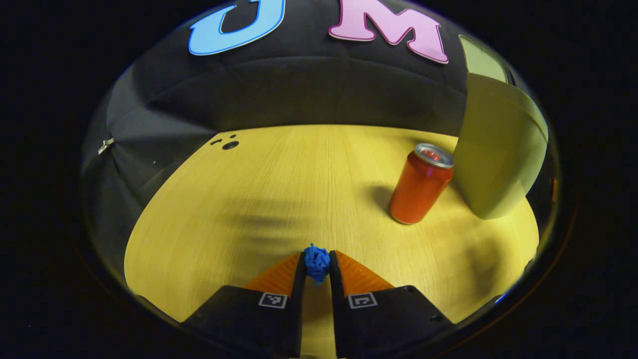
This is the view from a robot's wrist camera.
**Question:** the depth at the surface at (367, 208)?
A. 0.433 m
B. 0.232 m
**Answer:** B. 0.232 m

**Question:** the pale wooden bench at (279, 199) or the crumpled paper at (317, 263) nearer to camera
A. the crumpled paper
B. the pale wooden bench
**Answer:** A. the crumpled paper

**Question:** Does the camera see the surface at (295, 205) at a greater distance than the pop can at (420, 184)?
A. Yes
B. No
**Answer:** A. Yes

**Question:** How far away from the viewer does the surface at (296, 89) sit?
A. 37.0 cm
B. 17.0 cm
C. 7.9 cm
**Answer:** A. 37.0 cm

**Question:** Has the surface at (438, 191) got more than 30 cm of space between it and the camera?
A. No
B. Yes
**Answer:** A. No

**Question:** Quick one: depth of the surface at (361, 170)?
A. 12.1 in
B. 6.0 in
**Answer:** A. 12.1 in

